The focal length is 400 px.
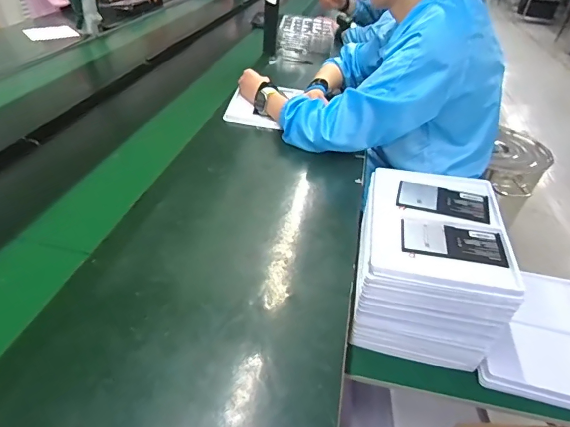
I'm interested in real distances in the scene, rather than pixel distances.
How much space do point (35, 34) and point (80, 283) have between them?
1.374 m

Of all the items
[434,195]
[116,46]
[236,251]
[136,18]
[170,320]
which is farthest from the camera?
[136,18]

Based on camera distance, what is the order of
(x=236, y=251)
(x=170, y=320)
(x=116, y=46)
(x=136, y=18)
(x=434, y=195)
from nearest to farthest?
1. (x=170, y=320)
2. (x=236, y=251)
3. (x=434, y=195)
4. (x=116, y=46)
5. (x=136, y=18)

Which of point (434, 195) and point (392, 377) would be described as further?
point (434, 195)

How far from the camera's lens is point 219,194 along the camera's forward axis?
76.0 centimetres

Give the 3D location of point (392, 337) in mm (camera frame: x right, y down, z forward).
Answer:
(206, 239, 754)

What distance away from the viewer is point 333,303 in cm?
56.5

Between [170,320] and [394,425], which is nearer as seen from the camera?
[170,320]

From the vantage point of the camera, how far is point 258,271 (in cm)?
60.3

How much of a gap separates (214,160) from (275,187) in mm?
149

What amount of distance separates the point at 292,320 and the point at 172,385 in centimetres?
17.6

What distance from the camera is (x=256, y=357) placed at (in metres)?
0.474

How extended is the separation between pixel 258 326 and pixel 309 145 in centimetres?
50.2

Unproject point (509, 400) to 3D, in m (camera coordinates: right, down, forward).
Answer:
(0.410, 0.344, 0.722)

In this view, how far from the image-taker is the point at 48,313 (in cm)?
48.7

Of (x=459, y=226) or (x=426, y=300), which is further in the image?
(x=459, y=226)

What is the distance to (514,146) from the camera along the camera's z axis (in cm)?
154.9

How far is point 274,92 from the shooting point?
1.003m

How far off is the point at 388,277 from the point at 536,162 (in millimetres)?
1166

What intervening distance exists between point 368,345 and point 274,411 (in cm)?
38.5

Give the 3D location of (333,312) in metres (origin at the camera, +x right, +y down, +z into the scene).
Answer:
(0.067, 0.140, 0.551)

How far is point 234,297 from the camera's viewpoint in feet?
1.815

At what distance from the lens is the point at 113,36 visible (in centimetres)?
157.1
